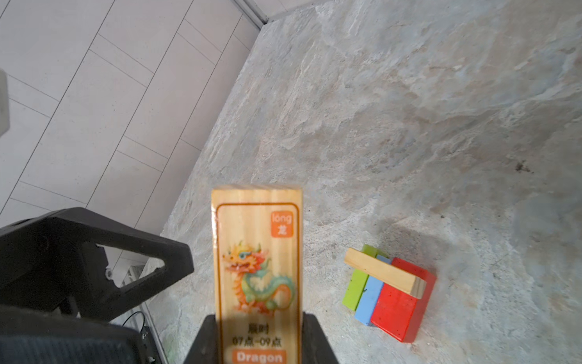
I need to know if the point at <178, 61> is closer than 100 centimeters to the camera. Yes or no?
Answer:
Yes
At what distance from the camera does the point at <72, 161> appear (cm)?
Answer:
54.2
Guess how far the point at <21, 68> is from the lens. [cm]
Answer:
46.0
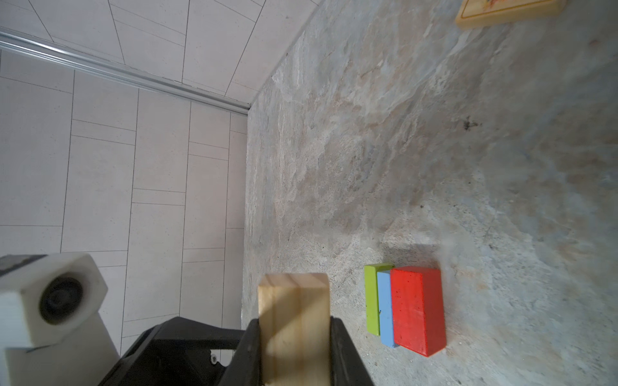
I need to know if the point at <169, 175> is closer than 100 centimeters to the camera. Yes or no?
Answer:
Yes
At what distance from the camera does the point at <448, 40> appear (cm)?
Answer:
19.1
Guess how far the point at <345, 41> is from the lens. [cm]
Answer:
30.9
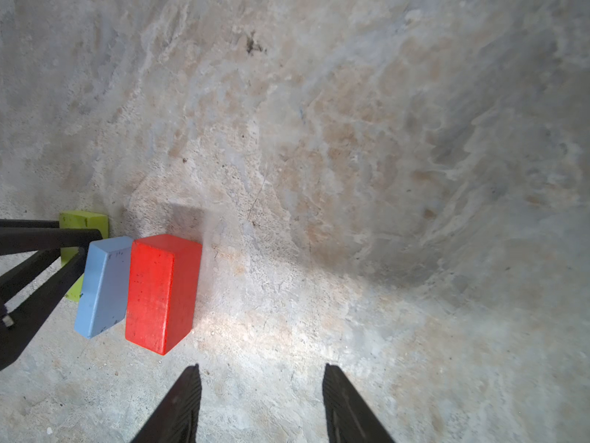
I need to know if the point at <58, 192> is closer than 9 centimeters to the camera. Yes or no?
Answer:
No
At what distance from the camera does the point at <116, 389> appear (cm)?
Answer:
17.6
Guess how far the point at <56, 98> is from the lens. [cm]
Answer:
16.4
